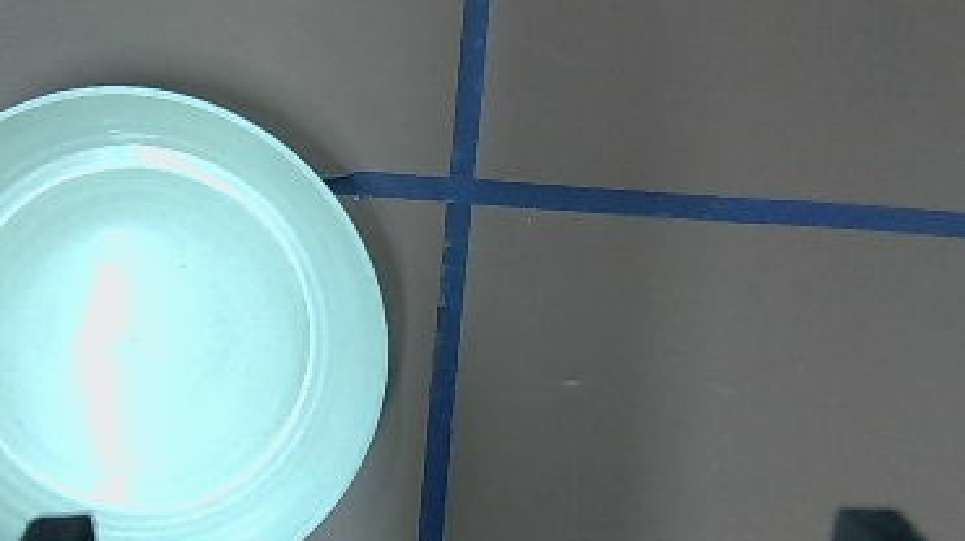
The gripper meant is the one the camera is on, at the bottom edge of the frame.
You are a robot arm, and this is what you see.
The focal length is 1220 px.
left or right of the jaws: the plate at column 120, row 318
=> left
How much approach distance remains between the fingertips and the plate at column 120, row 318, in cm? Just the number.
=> 30.9
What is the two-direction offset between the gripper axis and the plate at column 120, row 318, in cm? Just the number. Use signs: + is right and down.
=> -11.8, 5.6
